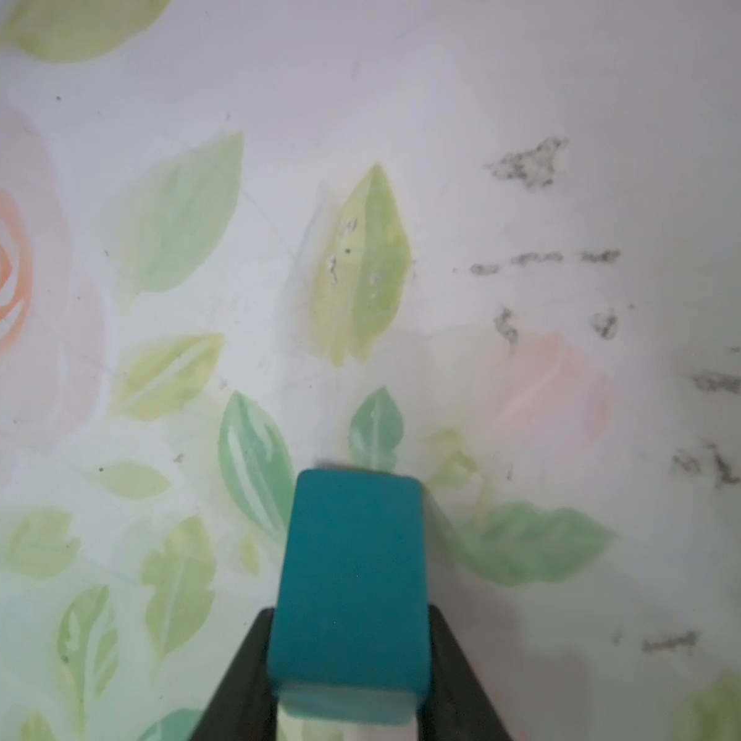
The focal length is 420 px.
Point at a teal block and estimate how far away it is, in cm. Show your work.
Position in the image: (351, 631)
Edge pixels: (279, 589), (427, 603)
Apparent size = sqrt((427 - 279)^2 + (603 - 589)^2) = 149 px
Actual size: about 2.9 cm
Distance = focal length * actual size / apparent size = 420 * 2.9 / 149 = 8.2 cm
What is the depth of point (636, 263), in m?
0.09
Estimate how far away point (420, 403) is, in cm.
9.7
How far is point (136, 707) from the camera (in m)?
0.12
